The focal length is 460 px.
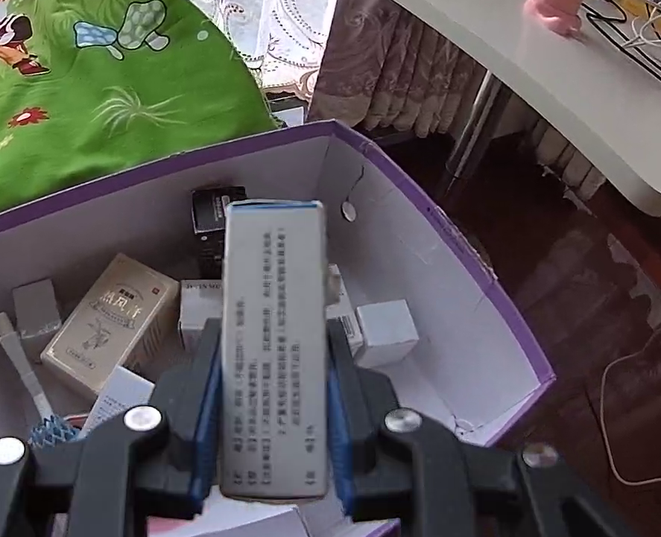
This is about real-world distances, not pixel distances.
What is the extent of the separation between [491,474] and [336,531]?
231mm

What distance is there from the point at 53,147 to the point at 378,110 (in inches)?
37.63

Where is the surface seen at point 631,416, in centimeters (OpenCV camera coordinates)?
(83.6, 43.0, 102.1)

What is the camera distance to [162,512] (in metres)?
0.069

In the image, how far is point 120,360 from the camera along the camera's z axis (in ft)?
0.846

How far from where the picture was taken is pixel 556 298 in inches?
48.18

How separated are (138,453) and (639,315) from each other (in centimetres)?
157.5

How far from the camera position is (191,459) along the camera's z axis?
74mm

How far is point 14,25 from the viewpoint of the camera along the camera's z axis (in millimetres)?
364

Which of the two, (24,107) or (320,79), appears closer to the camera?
(24,107)

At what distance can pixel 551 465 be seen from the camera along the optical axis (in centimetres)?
7.0

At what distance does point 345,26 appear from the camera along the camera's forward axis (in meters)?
0.892

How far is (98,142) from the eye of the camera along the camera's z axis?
0.915 feet

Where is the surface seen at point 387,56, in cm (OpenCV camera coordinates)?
(14.4, -48.7, 98.5)

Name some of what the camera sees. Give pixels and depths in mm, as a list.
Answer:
- box (418, 196): 303 mm
- white desk (529, 33): 327 mm
- tall white-and-blue printed carton (275, 345): 103 mm

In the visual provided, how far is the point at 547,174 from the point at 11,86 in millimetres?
1637

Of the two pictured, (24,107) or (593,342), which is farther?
(593,342)
